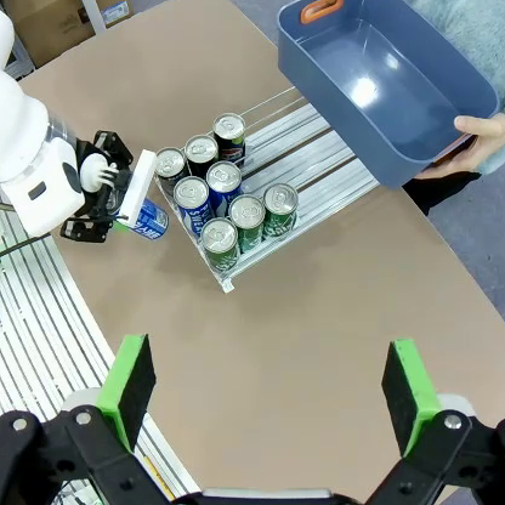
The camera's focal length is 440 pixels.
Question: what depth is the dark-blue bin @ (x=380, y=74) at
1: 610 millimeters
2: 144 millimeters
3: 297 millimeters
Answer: 1

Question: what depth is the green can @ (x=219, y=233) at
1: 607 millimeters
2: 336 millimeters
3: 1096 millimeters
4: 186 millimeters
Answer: 1

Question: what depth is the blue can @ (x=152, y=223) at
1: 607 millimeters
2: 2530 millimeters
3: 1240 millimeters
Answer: 1

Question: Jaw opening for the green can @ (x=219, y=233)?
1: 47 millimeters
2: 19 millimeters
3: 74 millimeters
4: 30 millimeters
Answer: 1

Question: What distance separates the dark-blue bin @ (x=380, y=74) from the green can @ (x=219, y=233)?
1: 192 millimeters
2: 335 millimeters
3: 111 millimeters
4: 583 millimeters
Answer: 2

